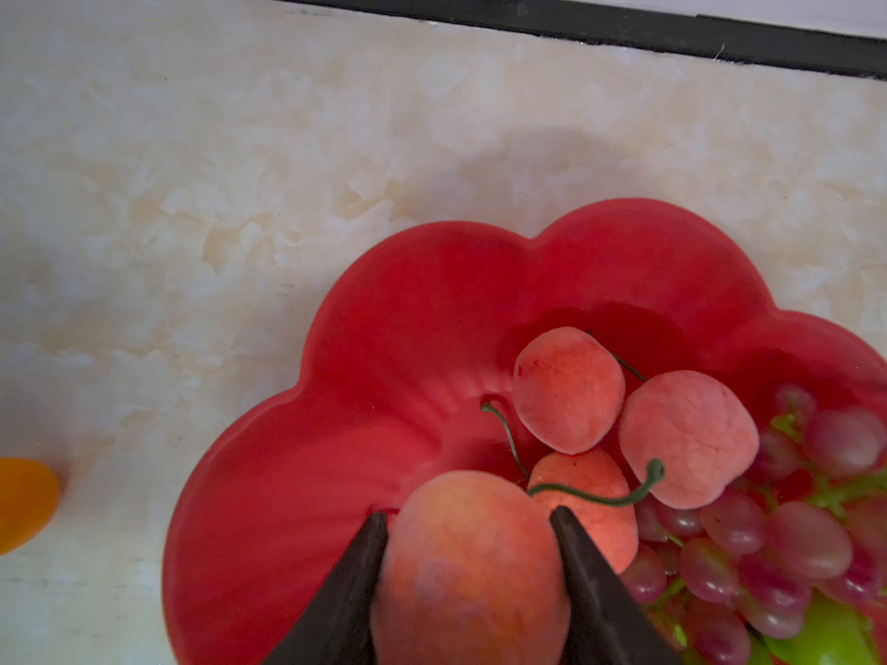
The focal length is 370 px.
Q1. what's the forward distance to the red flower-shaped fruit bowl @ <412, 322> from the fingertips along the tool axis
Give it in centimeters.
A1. 5.7 cm

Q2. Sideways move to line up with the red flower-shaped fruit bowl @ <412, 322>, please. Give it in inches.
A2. Left by 0.7 in

